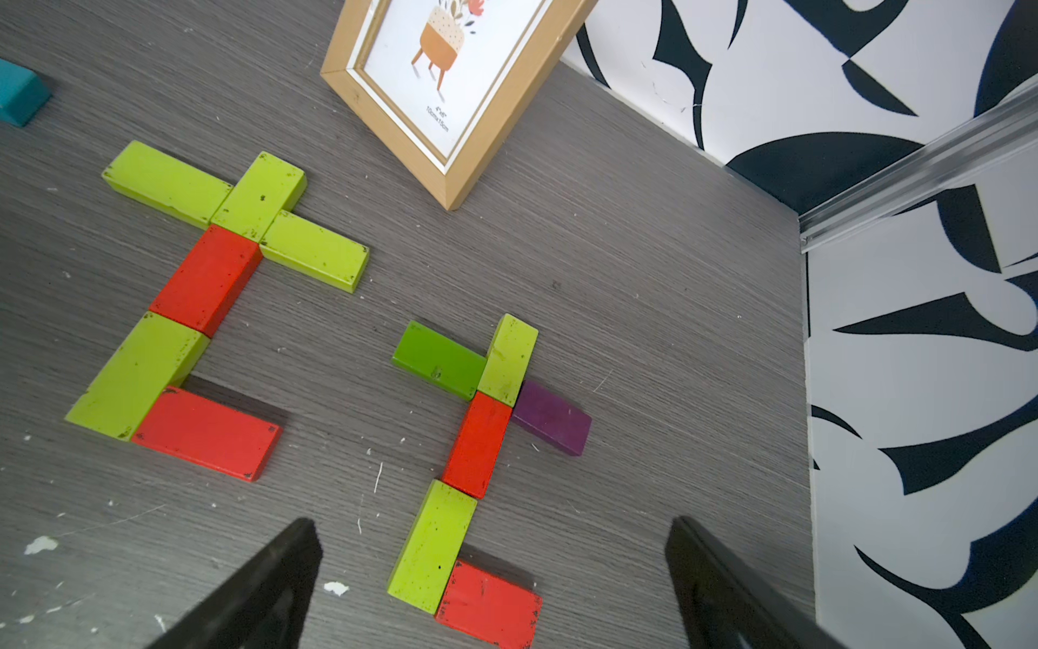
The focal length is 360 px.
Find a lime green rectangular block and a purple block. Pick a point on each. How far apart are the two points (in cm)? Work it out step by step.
Lime green rectangular block: pixel (423, 566), depth ≈ 20.8 cm
Purple block: pixel (542, 411), depth ≈ 25.9 cm
Offset across the image ≈ 10.3 cm
Depth offset = 25.9 − 20.8 = 5.1 cm
Distance = √(offset across the image² + depth offset²) = √(10.3² + 5.1²) = 11.5 cm
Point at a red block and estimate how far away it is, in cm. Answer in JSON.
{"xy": [200, 431], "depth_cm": 19.2}
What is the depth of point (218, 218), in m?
0.225
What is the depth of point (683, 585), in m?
0.088
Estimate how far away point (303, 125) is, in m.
0.283
